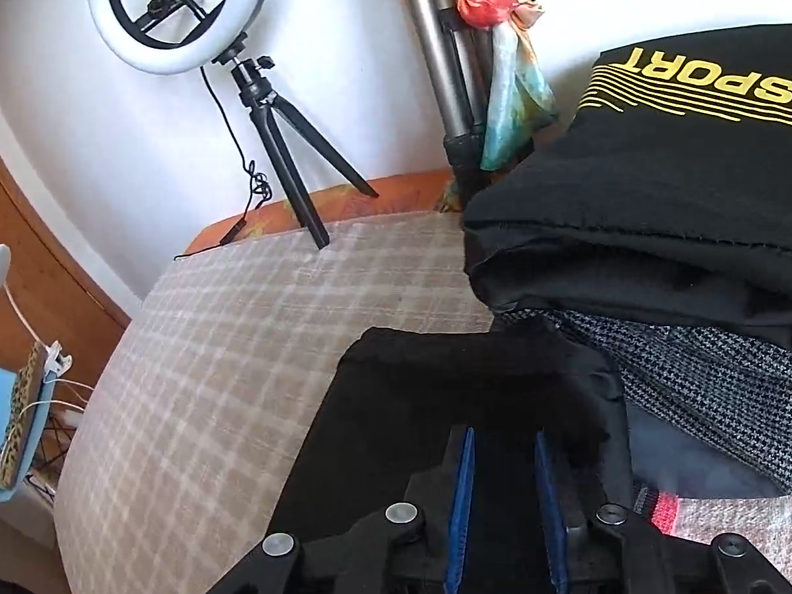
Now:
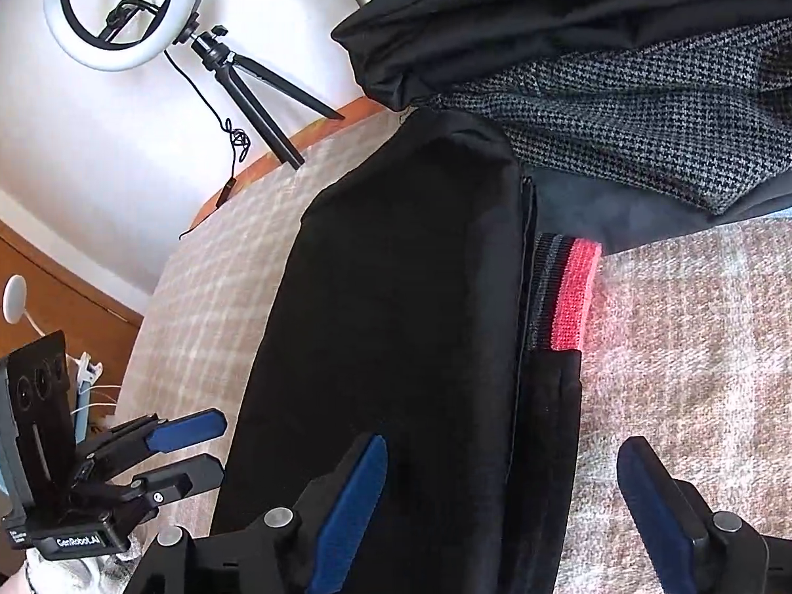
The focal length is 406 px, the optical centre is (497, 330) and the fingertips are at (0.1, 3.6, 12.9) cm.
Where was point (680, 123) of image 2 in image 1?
[791, 415]
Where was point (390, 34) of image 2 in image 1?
[529, 239]
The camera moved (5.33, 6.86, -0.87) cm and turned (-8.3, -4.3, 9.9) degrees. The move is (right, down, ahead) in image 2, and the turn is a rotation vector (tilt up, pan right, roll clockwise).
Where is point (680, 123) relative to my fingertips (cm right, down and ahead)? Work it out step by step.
Same point in image 1: (791, 415)
Lens distortion: too large to triangulate
Depth by eye ~ 12.0 cm
Right of the camera ~ 6.5 cm
Down from the camera ~ -7.4 cm
From the fingertips = (right, down, depth) - fingertips = (6.5, -7.4, 12.0) - (0.1, 3.6, 12.9) = (6.4, -11.0, -0.9) cm
Between the fingers? no
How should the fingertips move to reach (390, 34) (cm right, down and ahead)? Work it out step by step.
Same point in image 1: (529, 239)
Lens distortion: too large to triangulate
Depth by eye ~ 12.0 cm
Right of the camera ~ -4.1 cm
Down from the camera ~ -11.3 cm
From the fingertips = (right, down, depth) - fingertips = (-4.1, -11.3, 12.0) - (0.1, 3.6, 12.9) = (-4.2, -14.9, -0.9) cm
Between the fingers? no
